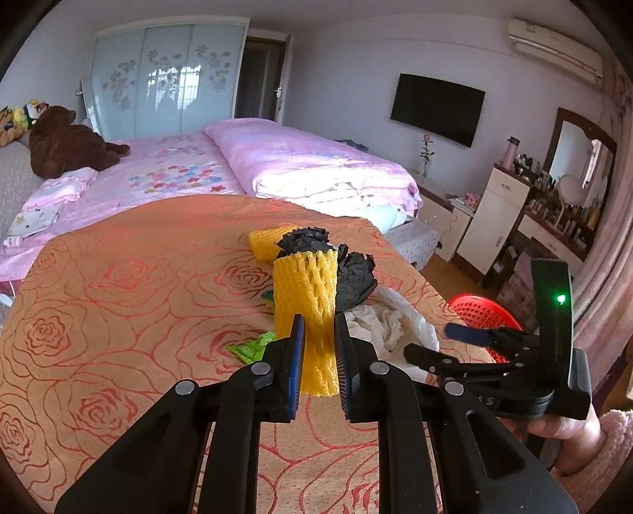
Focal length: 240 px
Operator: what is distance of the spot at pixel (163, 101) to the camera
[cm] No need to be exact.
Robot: Maybe 228cm.
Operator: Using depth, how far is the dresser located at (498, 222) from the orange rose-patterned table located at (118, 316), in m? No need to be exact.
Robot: Roughly 1.73m in a straight line.
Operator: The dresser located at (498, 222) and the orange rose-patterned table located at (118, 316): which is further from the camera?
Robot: It's the dresser.
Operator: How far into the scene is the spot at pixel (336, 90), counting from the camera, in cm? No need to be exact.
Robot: Its depth is about 260cm.
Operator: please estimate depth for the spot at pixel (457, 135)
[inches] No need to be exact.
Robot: About 61in.
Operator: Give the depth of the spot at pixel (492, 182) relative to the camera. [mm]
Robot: It's roughly 1171mm from the lens.
